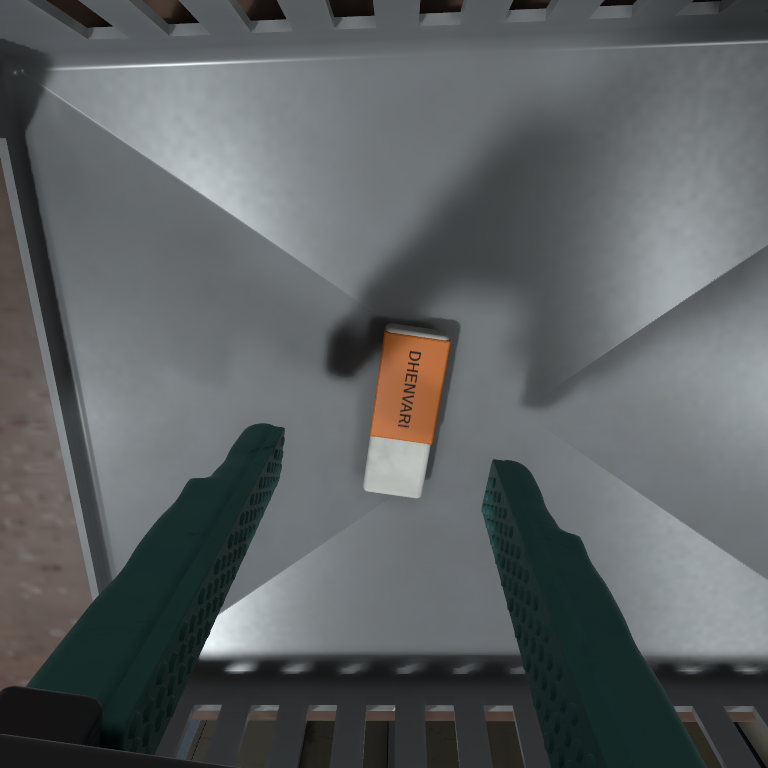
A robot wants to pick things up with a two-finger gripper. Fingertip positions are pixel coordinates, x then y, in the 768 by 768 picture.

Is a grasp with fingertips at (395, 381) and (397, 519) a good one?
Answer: No

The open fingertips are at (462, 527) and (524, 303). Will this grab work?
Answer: No

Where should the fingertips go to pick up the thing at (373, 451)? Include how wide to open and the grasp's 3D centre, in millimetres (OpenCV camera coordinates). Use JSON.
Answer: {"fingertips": [[342, 400], [466, 417]], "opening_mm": 46, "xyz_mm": [8, 9, 207]}

